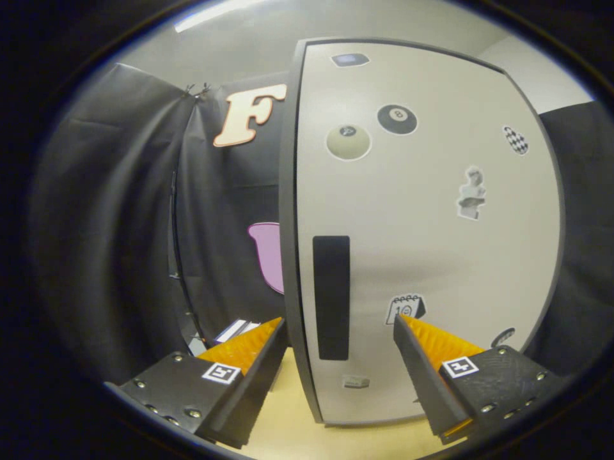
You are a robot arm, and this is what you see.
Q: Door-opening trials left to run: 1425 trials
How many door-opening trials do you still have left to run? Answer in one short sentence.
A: There are 1425 trials left to run.
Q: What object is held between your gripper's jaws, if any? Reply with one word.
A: Nothing
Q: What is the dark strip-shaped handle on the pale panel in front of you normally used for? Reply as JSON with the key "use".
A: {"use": "pulling a door open or shut"}
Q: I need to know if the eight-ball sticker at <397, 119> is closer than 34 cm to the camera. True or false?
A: True
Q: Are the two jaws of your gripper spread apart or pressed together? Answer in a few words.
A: They are spread apart.
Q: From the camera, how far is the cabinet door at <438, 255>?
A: Roughly 16.5 cm
